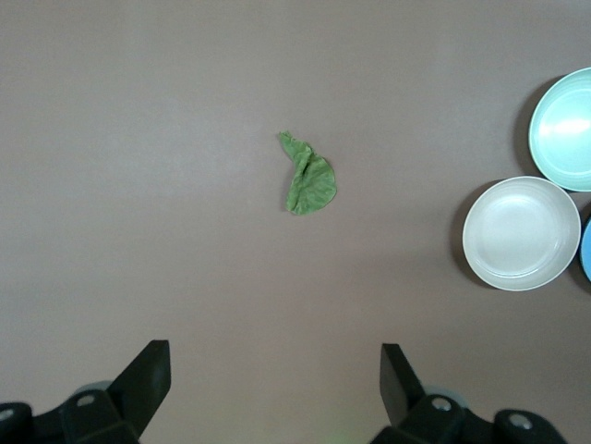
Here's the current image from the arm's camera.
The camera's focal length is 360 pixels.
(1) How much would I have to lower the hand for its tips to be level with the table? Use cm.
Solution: 48.2
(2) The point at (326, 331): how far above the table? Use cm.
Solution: 0.0
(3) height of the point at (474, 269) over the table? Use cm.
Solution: 2.4
